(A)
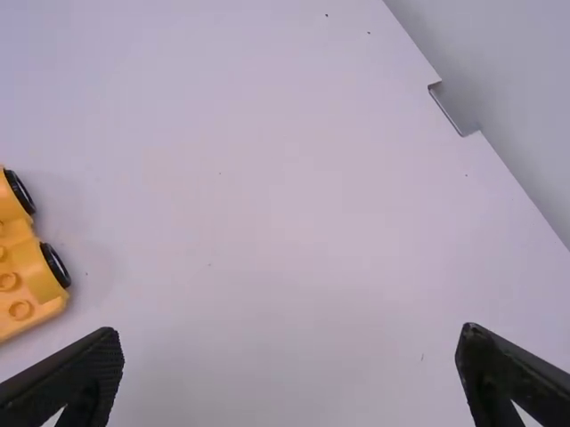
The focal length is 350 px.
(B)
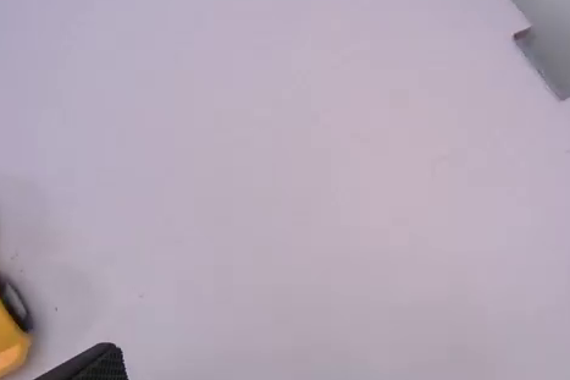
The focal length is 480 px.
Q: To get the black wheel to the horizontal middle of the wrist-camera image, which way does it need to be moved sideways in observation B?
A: right
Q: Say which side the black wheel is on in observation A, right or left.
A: left
